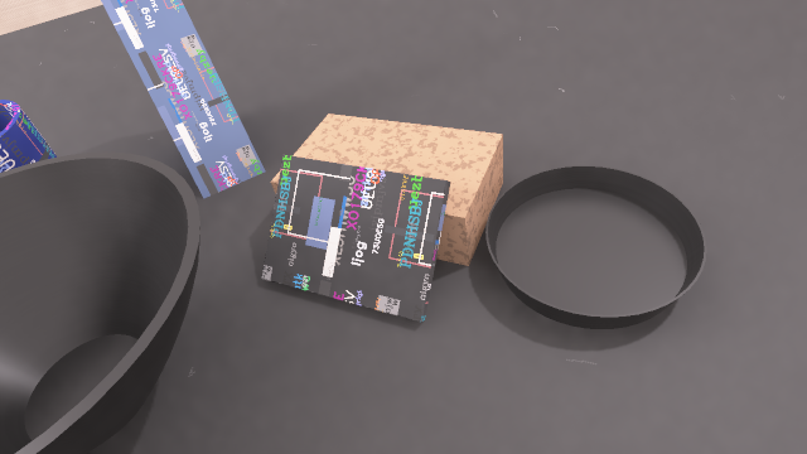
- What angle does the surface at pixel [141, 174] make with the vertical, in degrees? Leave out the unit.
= 25
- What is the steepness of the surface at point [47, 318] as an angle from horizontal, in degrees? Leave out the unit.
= 51
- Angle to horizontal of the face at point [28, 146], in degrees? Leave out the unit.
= 89
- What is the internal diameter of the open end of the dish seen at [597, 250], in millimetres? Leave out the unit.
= 102
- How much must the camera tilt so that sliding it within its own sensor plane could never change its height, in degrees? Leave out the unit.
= 45
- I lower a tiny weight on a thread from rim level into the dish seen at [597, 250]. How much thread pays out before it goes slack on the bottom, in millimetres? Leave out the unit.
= 14
